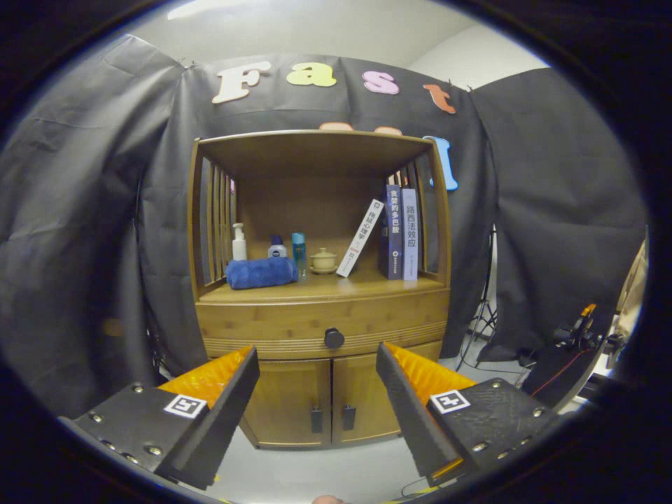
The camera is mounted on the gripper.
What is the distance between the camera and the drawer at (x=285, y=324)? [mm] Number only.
411

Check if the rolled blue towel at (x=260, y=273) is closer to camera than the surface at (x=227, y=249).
yes

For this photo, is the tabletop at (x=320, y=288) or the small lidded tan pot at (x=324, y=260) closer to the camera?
tabletop

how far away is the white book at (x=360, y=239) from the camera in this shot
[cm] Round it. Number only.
62

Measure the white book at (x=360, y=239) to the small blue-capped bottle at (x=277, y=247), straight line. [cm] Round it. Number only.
26

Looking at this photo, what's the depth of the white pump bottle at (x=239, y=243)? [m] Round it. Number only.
0.65

